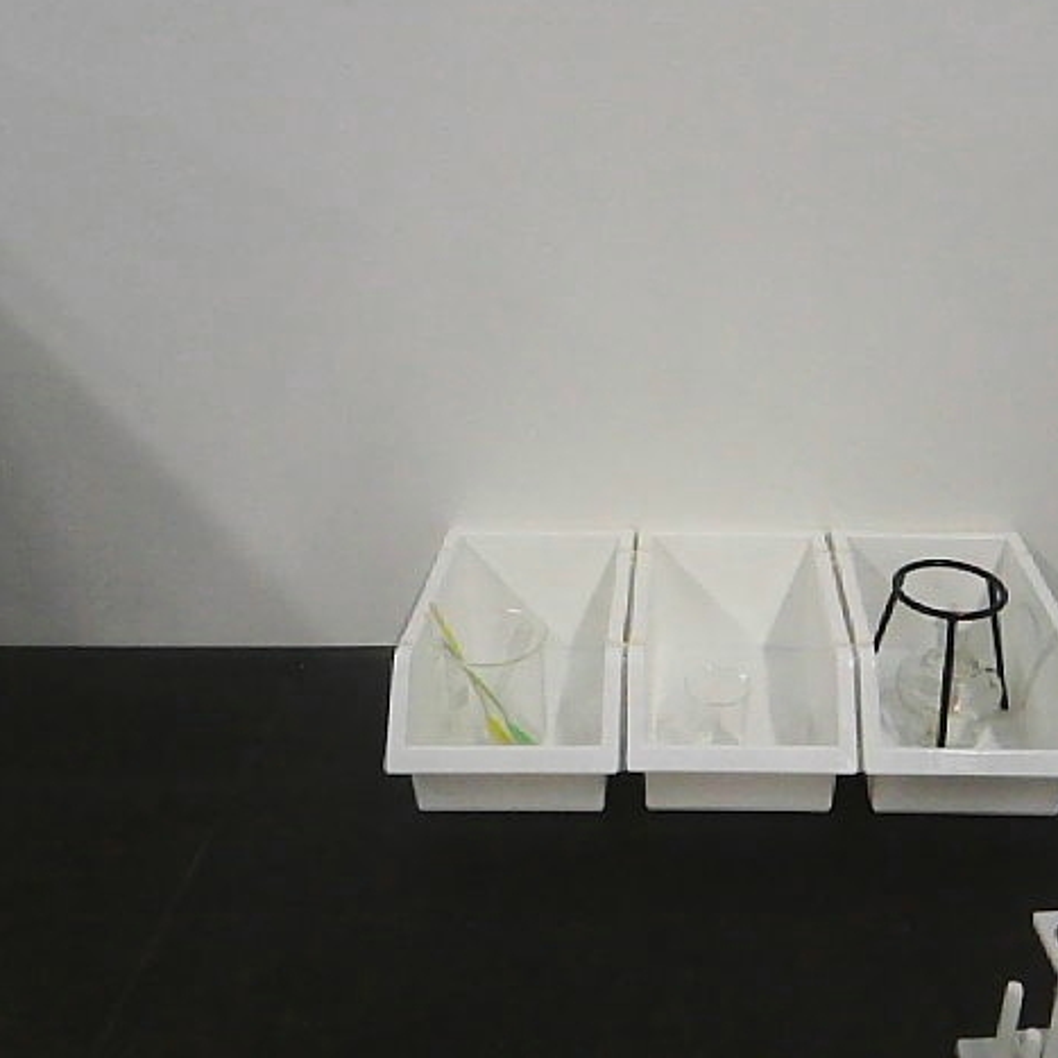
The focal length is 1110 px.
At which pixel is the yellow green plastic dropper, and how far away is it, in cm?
(501, 721), 84.0 cm
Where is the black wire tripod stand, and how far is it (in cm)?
(948, 590), 92.0 cm
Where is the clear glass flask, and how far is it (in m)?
(916, 655), 0.947 m
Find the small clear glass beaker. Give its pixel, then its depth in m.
(714, 694), 0.885 m
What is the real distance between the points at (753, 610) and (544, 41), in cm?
46.7
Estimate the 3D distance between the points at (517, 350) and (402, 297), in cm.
9.4
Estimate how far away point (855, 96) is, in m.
0.783
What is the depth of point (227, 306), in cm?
85.3
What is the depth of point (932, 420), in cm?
87.7
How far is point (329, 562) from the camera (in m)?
0.936
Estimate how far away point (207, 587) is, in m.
0.952
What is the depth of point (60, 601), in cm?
95.0
